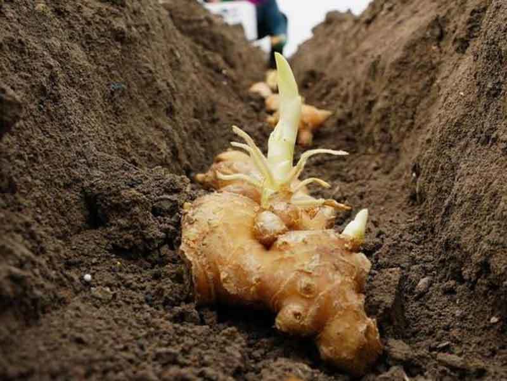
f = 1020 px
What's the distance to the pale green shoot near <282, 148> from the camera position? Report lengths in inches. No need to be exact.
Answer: 17 in.
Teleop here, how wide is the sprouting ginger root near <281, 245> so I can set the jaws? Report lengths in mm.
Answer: 71 mm.
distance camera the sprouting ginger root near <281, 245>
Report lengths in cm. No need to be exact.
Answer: 38 cm.
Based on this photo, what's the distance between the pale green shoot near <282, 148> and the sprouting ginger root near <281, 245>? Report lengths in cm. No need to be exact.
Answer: 6 cm.
